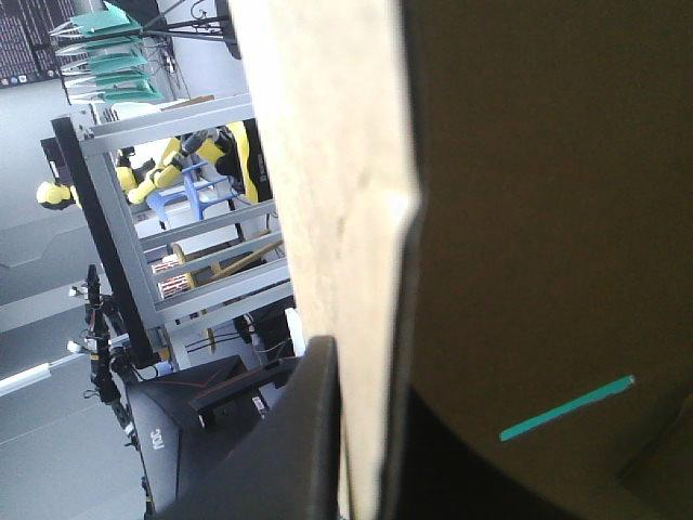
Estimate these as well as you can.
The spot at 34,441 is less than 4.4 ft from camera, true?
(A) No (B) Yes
(A)
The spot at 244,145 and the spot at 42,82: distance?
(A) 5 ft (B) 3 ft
(B)
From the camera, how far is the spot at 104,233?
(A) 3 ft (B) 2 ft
(A)
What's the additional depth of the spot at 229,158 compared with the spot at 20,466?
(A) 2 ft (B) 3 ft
(A)
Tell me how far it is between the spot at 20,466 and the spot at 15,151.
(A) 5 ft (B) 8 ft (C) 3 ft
(A)
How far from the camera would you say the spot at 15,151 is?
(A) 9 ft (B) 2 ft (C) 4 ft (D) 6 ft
(A)
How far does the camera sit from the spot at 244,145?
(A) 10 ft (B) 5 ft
(A)
